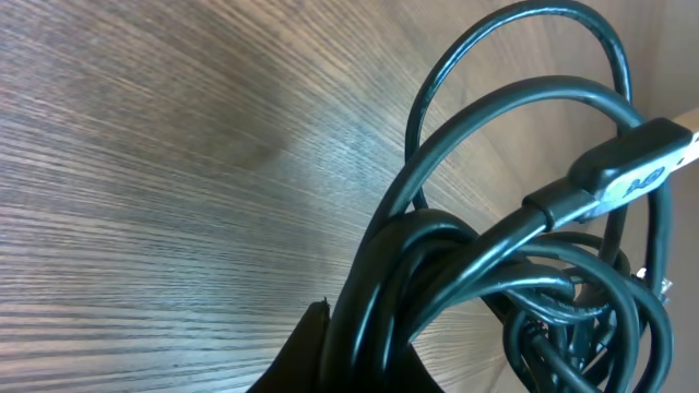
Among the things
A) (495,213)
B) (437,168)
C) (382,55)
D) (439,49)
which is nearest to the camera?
(382,55)

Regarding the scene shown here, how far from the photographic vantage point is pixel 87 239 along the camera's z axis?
125mm

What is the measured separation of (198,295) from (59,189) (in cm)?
7.6

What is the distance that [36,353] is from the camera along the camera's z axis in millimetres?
130

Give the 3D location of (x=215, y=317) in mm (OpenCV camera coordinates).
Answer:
(-69, 61, 180)

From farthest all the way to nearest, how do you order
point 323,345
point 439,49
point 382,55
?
point 439,49 > point 382,55 > point 323,345

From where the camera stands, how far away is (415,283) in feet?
0.251

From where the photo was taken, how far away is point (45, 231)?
0.116 meters

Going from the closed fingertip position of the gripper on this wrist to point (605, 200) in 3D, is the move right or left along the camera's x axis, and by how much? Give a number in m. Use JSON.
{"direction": "right", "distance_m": 0.064}

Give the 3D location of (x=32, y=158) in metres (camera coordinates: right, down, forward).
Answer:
(-0.096, -0.012, 0.106)

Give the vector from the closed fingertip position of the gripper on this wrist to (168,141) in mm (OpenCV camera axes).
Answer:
(-66, -55, 35)

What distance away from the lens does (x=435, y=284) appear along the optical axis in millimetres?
74

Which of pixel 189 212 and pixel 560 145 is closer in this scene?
pixel 189 212

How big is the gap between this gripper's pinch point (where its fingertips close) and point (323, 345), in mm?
26

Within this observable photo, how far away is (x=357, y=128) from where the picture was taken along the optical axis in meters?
0.193

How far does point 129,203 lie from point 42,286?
0.039 metres

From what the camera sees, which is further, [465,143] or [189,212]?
[465,143]

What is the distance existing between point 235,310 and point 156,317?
0.131 ft

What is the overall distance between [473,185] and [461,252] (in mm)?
257

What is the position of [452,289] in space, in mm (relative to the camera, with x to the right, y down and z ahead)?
(21, 19, 74)

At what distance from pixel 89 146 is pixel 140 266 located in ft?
0.173

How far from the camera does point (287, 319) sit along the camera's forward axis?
0.723 feet

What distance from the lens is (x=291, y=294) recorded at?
0.698 ft

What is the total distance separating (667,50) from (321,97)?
675mm

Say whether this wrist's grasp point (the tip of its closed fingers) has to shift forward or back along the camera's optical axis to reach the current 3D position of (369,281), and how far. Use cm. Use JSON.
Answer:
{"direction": "back", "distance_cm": 2.3}

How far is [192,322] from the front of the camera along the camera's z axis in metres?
0.172

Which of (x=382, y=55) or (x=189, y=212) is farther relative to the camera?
(x=382, y=55)
